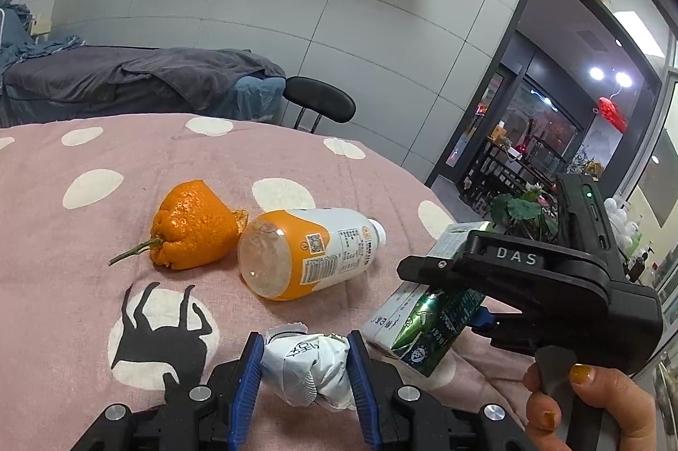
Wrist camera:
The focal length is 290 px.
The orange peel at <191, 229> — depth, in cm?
17.6 centimeters
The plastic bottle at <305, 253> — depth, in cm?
17.4 centimeters
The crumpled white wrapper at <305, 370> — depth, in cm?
11.2 centimeters
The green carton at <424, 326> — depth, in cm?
16.0 centimeters
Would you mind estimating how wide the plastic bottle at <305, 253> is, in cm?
5.7 centimeters
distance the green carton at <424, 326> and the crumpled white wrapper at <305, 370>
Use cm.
8.6 centimeters
